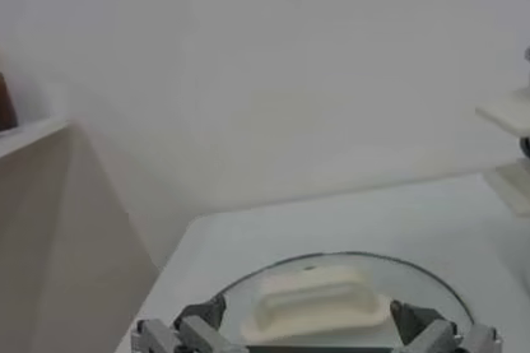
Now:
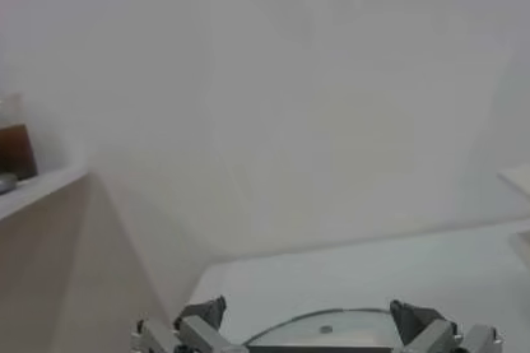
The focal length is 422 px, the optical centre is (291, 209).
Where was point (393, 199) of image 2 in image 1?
[377, 150]
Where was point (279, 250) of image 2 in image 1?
[264, 202]
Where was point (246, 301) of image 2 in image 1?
[230, 253]
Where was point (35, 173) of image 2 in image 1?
[14, 124]
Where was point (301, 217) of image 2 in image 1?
[286, 168]
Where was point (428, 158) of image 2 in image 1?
[412, 108]
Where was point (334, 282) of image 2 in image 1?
[318, 230]
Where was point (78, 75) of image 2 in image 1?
[55, 21]
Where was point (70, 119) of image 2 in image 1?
[49, 67]
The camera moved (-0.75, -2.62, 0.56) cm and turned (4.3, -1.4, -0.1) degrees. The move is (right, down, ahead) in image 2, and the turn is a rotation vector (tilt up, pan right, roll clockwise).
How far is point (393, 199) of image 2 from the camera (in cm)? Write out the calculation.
Match in image 1: (377, 150)
Lens distortion: small
Corrected for the turn = (377, 150) rotated by (-4.3, 1.4, 0.1) degrees = (387, 182)
Parallax in y = 182 - 199 = -17 px
Pixels from centre = 182 - 209 = -27 px
Depth = (focal length * move down - pixels from centre * move ahead) / parallax = (422 * (-2.62) - (-27) * 0.56) / (-17) = (-1105.64 - (-15.12)) / (-17) = -1090.52 / (-17) = 64.1 cm
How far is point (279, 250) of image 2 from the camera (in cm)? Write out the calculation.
Match in image 1: (264, 202)
Lens distortion: small
Corrected for the turn = (264, 202) rotated by (-4.3, 1.4, 0.1) degrees = (274, 234)
Parallax in y = 234 - 250 = -16 px
Pixels from centre = 234 - 209 = 25 px
Depth = (focal length * move down - pixels from centre * move ahead) / parallax = (422 * (-2.62) - 25 * 0.56) / (-16) = (-1105.64 - 14) / (-16) = -1119.64 / (-16) = 70.0 cm
